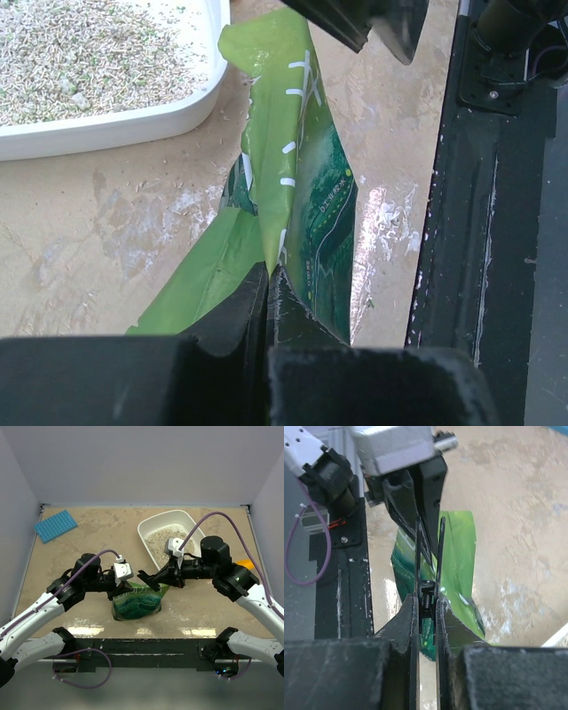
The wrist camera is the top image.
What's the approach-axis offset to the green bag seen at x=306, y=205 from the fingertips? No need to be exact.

2 in

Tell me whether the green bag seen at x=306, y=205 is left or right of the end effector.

right

